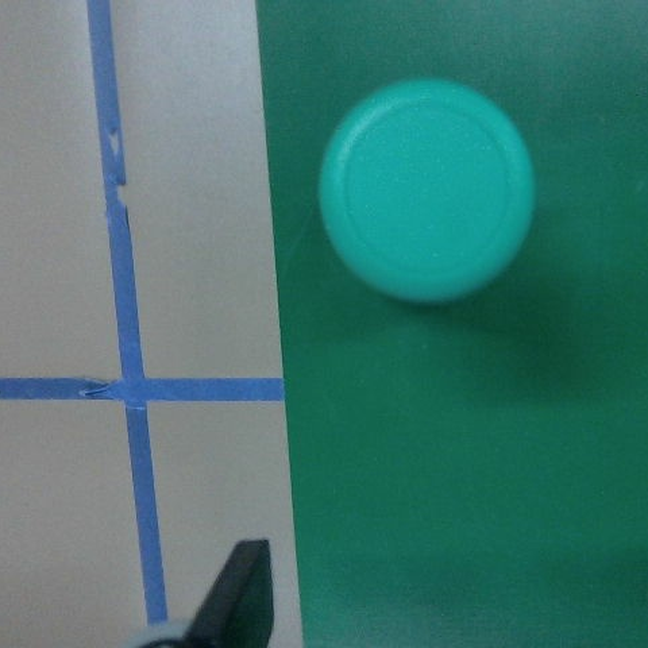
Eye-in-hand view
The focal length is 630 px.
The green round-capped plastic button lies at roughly 0.147 m from the camera.
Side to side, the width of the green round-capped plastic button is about 0.052 m.
